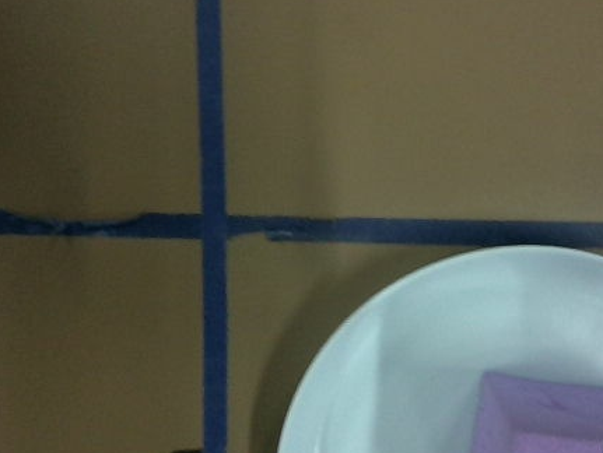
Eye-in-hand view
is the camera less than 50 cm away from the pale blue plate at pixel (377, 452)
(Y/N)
Y.

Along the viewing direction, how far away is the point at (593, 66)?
23.9 cm, roughly.

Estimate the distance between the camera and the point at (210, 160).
The depth is 26.0 cm.

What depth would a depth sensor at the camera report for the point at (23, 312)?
27.3 cm or so.

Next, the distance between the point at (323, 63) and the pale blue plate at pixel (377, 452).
Just about 15.3 cm.

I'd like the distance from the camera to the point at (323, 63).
Depth: 25.2 cm.

